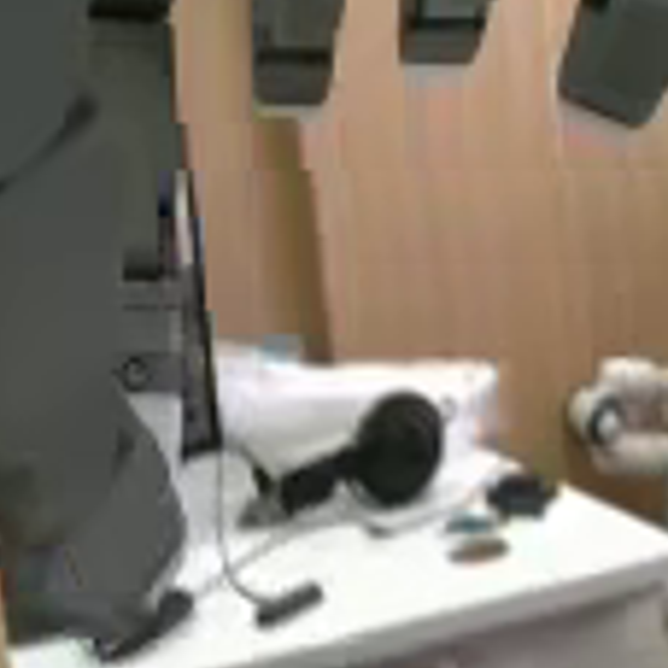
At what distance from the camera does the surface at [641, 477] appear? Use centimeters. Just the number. 280.5
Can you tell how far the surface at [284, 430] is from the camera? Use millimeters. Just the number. 1056
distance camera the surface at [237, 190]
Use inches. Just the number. 109.7
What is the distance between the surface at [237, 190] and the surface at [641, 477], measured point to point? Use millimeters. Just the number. 1561
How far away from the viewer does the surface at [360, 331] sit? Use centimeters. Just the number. 262.8
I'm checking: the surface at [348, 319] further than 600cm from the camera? nope
